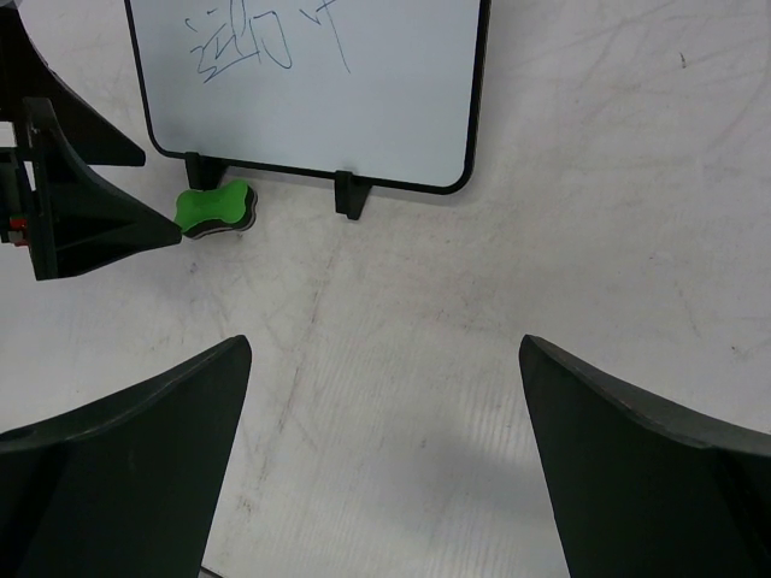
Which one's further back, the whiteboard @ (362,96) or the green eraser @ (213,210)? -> The green eraser is the farther one.
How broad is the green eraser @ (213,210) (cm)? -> Probably around 3.6 cm.
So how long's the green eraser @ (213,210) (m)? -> I'd say 0.073 m.
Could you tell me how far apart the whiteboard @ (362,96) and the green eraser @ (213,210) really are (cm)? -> approx 15.8 cm
